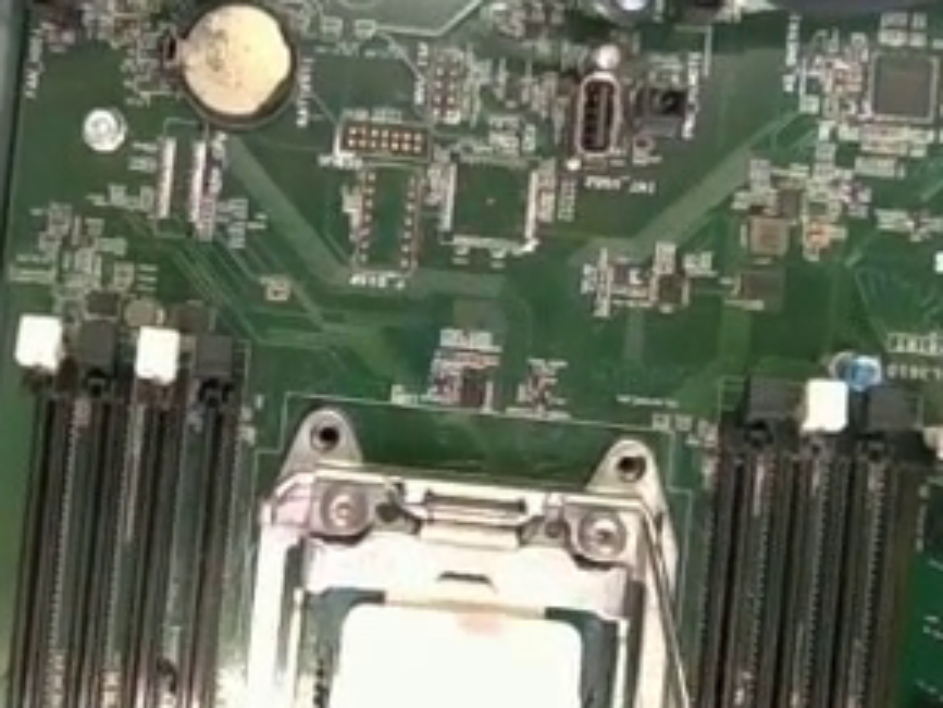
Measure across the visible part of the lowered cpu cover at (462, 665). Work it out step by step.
Actual size ≈ 7.5 cm
Edge pixels: (249, 665), (664, 665)
Apparent size = 664 - 249 = 415 px
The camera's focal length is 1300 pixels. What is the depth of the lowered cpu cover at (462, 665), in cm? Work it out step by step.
Depth = focal length · actual size / apparent size = 1300 · 7.5 / 415 = 23.5 cm
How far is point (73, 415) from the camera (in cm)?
23.6
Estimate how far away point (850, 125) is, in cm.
23.9
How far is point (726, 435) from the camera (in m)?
0.235
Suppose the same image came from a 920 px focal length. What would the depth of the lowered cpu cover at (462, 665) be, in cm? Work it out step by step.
Depth = focal length · actual size / apparent size = 920 · 7.5 / 415 = 16.6 cm
